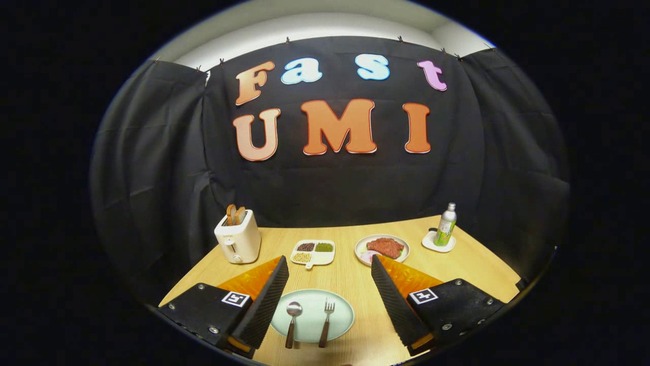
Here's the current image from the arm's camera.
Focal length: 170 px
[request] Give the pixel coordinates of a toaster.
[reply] 237,241
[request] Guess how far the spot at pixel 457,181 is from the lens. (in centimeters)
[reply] ~77.5 cm.
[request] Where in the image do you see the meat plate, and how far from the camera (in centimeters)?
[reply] 382,248, 53.5 cm
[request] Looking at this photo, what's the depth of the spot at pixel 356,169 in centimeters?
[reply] ~80.1 cm.
